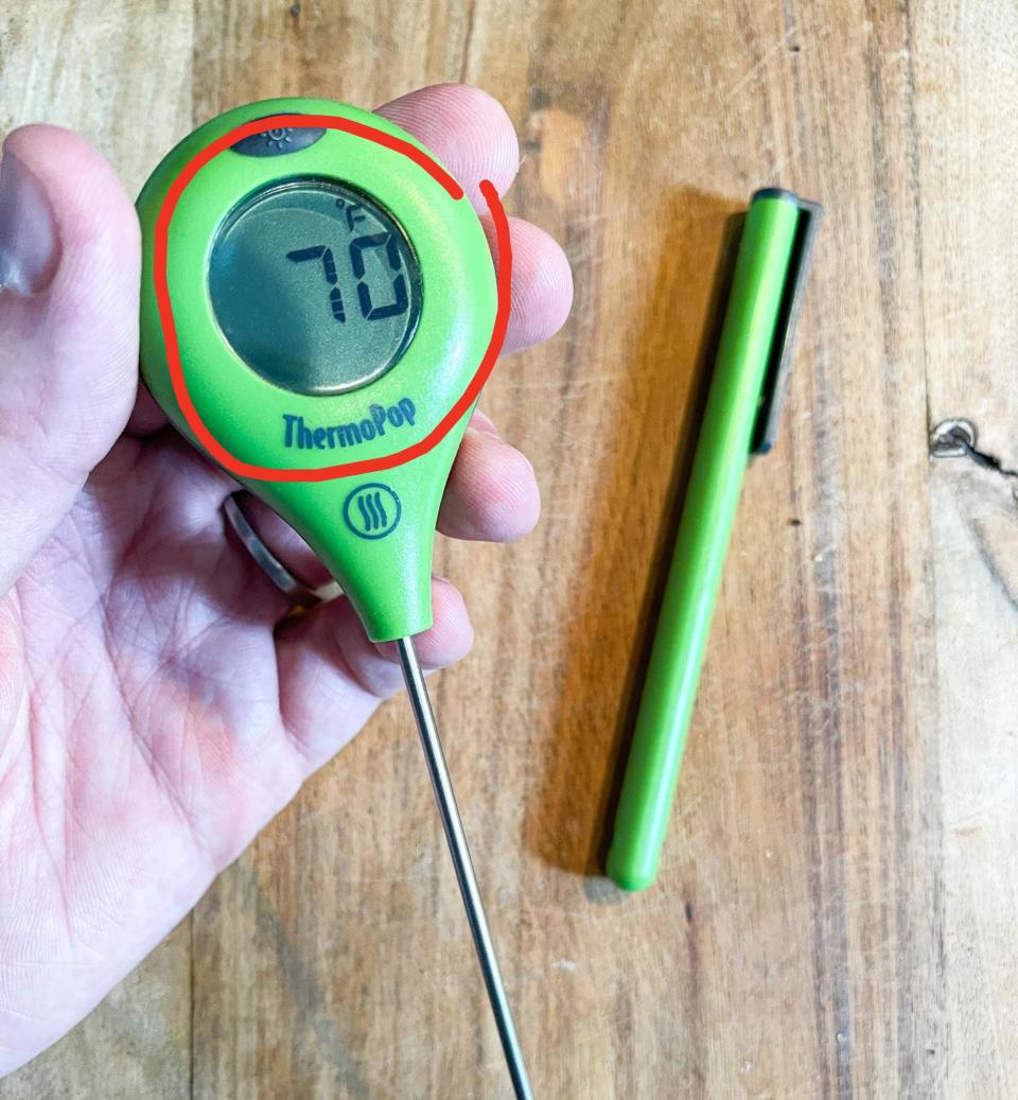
Prompt: From where this photo was taken, how far away is the thermometer display seen at <315, 287>? Measure in inches. Round it. Just the number.
Response: 9

Prompt: Before I do anything, I need to know how wide the thermometer display seen at <315, 287> is. Measure in inches. Round it. Just the number.
Response: 1

